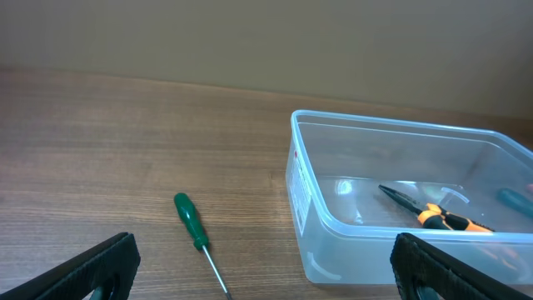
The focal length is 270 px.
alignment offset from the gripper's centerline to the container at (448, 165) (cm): 27.1 right, then 12.5 down
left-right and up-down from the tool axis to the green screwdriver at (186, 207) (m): 0.088 left, then 0.111 down
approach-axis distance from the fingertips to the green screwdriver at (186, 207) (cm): 16.3
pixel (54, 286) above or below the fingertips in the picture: below
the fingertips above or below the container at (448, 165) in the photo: below
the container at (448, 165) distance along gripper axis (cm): 28.2
